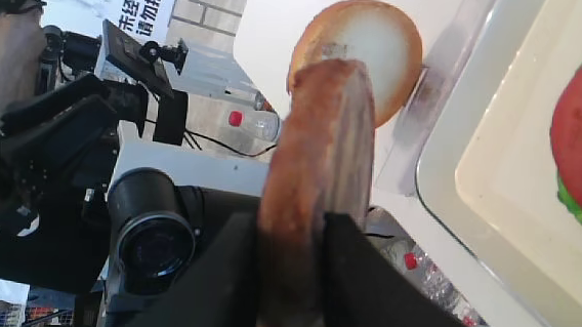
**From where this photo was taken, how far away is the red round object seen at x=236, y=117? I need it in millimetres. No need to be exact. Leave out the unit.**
1104

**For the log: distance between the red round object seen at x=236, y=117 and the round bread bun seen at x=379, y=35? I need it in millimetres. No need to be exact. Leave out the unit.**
793

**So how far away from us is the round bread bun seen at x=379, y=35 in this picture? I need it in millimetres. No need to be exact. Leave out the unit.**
333

